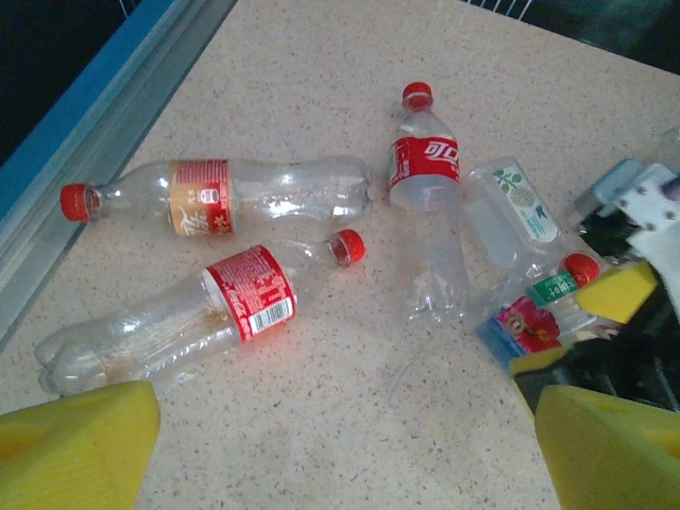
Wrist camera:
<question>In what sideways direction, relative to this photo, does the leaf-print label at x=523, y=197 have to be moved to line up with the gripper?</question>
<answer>Left</answer>
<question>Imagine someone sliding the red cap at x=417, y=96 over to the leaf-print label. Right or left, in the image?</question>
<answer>Right</answer>
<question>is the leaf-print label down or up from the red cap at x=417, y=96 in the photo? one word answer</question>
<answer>Down</answer>
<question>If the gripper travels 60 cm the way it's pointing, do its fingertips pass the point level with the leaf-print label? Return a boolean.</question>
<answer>True</answer>
